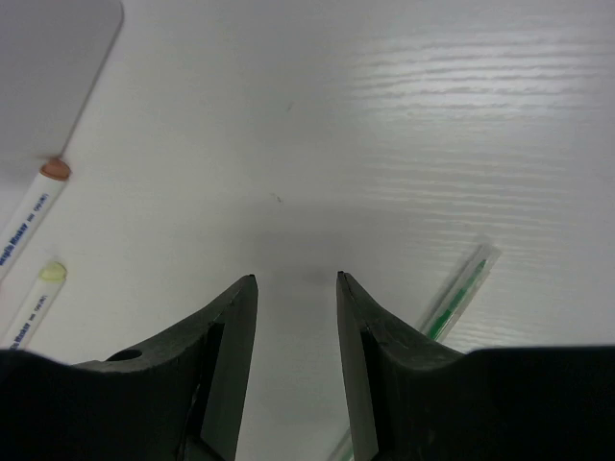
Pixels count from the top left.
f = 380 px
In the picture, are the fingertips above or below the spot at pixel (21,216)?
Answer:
below
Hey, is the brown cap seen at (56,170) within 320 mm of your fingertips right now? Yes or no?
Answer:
yes
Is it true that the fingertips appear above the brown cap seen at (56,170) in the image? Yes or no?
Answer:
no
